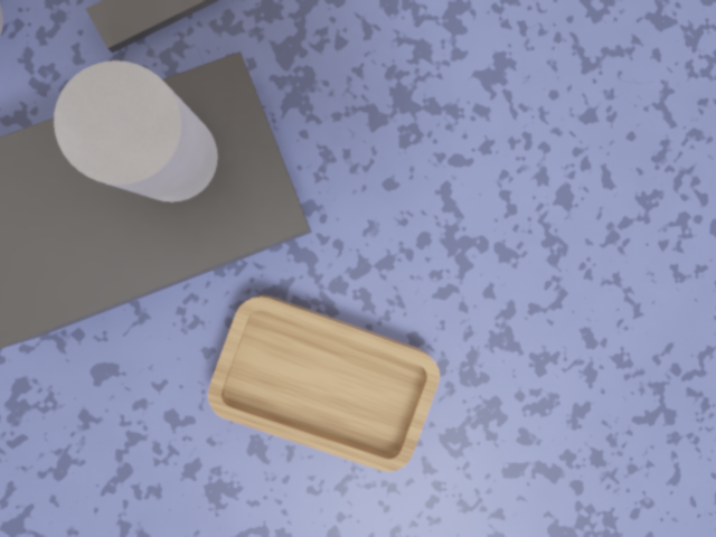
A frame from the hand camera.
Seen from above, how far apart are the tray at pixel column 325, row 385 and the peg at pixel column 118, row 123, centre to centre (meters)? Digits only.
0.11
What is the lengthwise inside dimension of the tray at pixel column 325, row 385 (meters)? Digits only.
0.08
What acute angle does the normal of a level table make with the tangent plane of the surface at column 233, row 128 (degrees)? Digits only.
90
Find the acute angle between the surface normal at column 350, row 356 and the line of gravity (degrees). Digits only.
0
